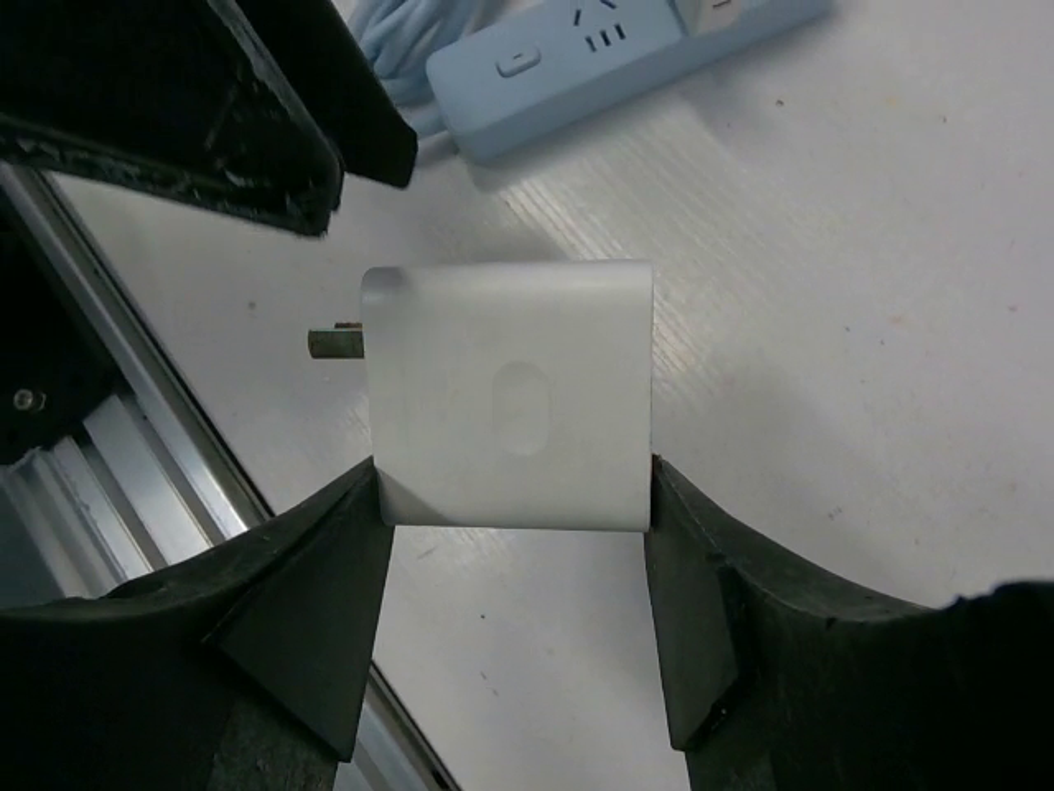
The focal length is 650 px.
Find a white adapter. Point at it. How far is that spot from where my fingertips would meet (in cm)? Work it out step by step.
Where the fingertips would meet: pixel (516, 472), depth ≈ 14.9 cm
White adapter: pixel (511, 369), depth ≈ 12.3 cm
Ahead = object depth − fingertip depth = 12.3 − 14.9 = -2.6 cm
Right of the fingertips ≈ 0.0 cm
Down from the fingertips ≈ -2.3 cm
Straight-line distance = √(ahead² + right² + down²) = √((-2.6)² + 0.0² + (-2.3)²) = 3.5 cm
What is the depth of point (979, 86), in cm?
26.1
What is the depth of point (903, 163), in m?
0.262
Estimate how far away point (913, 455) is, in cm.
24.3
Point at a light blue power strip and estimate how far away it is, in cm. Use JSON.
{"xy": [557, 61], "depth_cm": 26.5}
